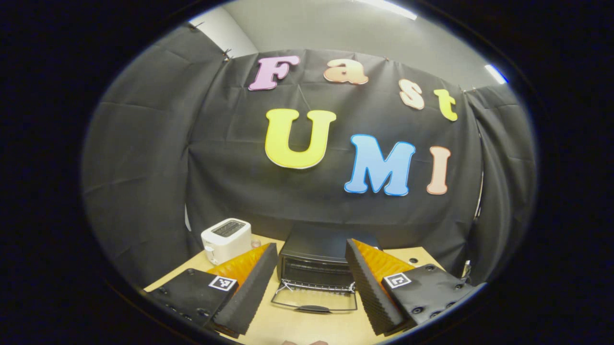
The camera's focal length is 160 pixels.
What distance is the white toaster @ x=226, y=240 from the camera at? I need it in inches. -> about 18.1 inches
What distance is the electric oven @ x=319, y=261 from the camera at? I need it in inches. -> about 15.3 inches
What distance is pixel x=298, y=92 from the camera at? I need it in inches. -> about 28.7 inches
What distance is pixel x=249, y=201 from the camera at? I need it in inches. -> about 30.7 inches
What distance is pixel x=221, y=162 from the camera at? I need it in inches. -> about 30.1 inches
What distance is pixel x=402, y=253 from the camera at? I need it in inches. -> about 25.6 inches
